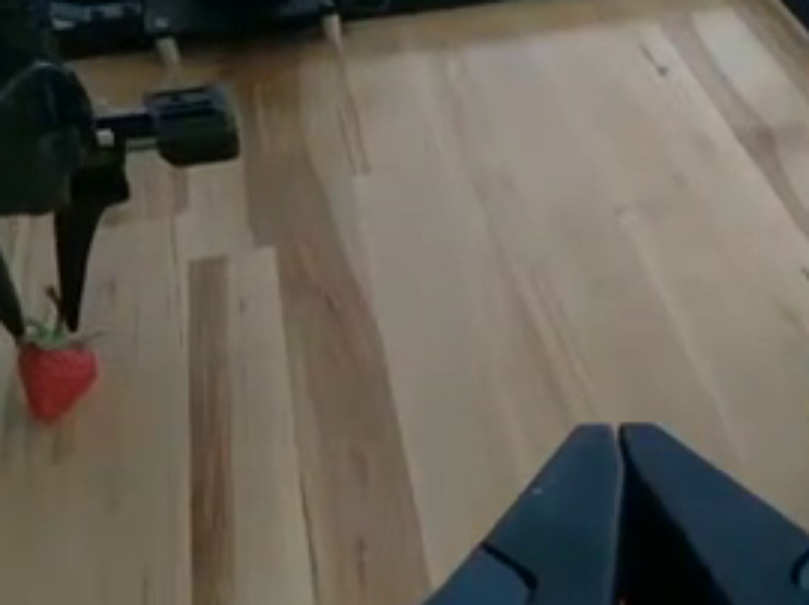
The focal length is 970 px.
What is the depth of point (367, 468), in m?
0.401
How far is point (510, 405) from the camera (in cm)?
42.6
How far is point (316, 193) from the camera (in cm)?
53.2
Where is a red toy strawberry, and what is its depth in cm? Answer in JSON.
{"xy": [55, 354], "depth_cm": 41.2}
